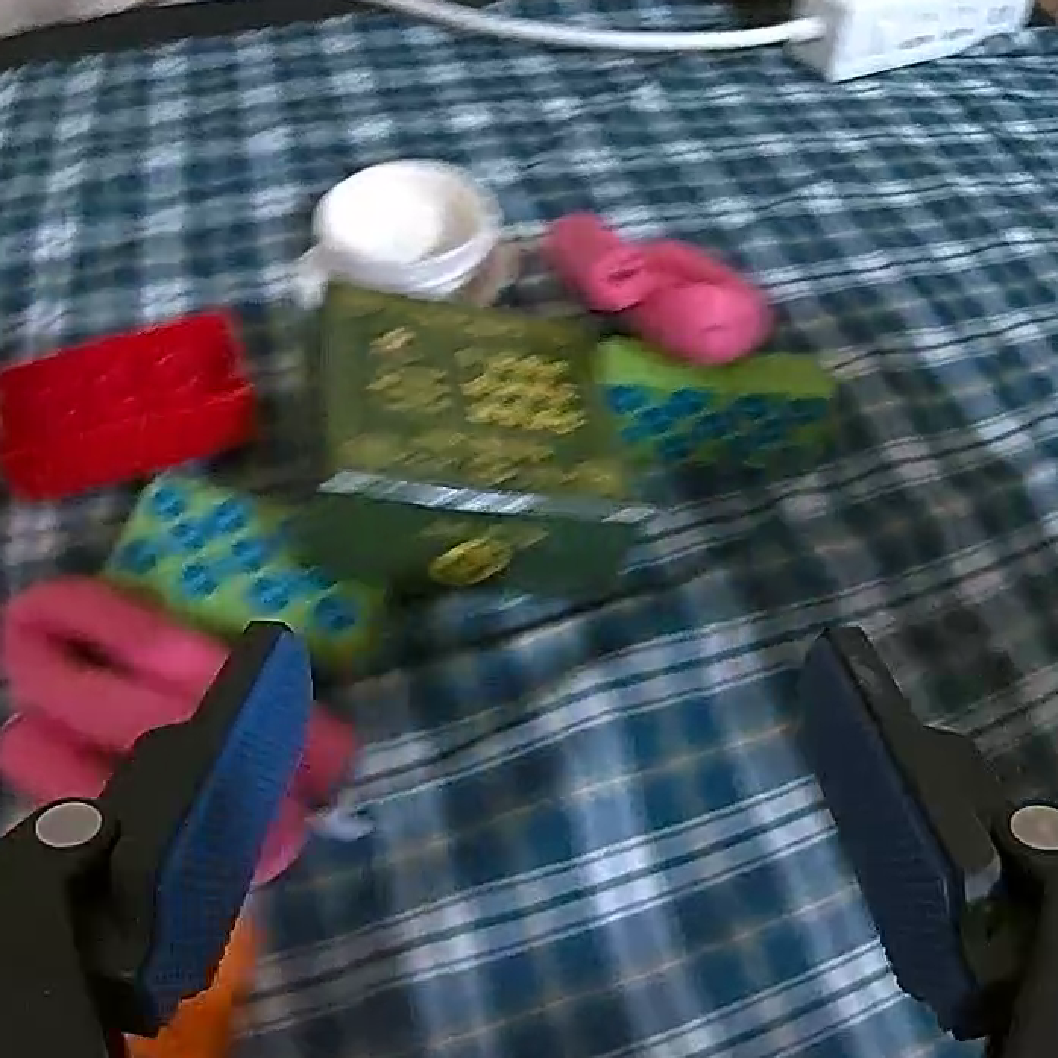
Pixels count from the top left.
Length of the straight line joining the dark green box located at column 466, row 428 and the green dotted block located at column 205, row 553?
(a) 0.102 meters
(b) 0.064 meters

b

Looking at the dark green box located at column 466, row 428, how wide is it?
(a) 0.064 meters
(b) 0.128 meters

a

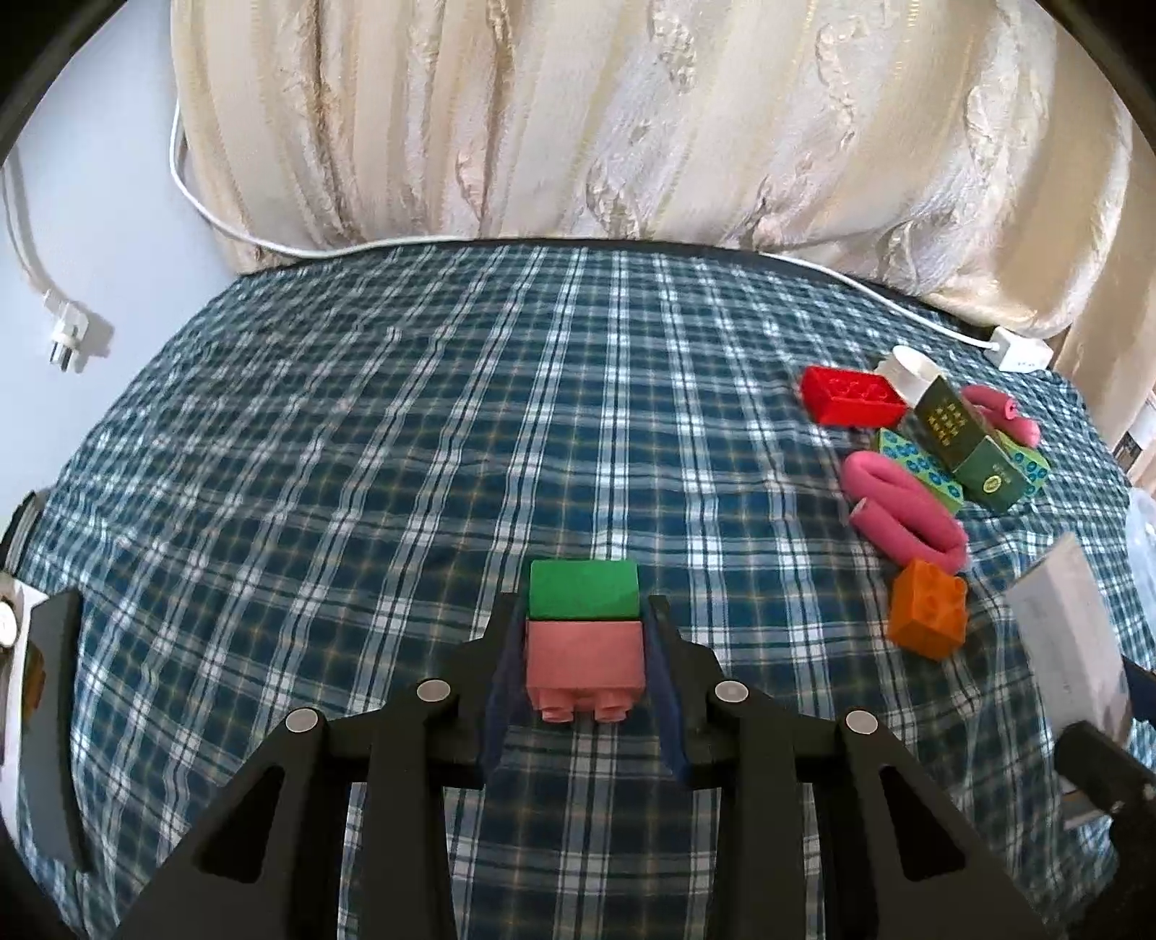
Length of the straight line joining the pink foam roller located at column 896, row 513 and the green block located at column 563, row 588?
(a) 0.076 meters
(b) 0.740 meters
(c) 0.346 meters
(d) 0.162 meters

d

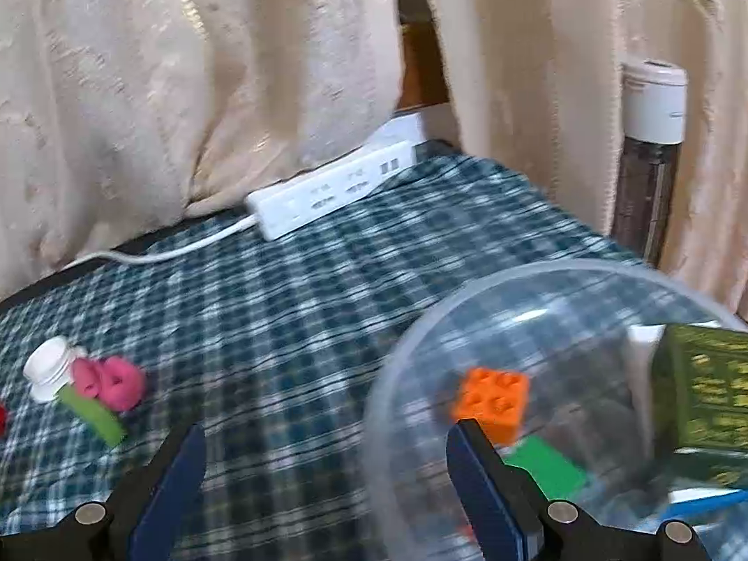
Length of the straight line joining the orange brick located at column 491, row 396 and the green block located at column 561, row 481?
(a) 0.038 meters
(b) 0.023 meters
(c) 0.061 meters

c

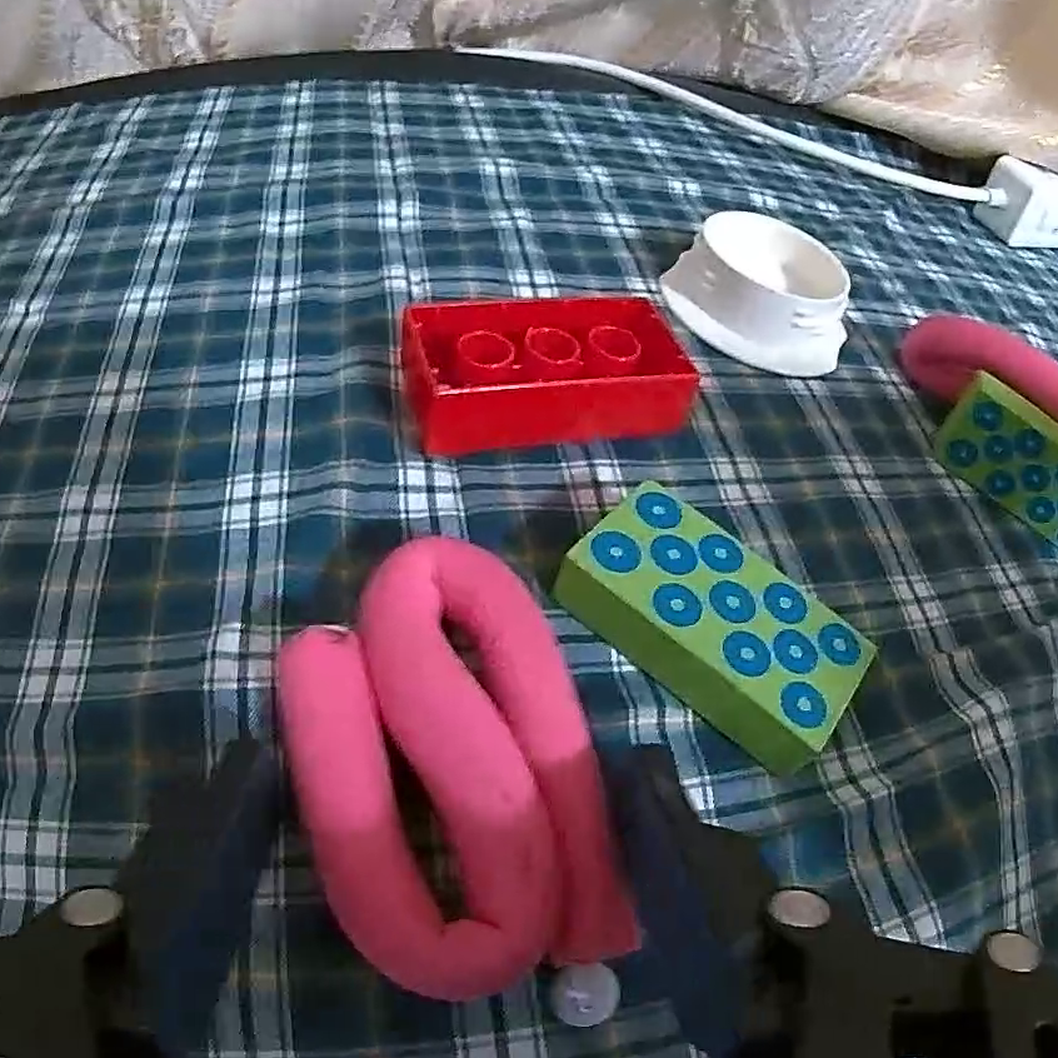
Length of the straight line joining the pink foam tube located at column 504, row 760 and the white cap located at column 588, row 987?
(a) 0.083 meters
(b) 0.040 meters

b

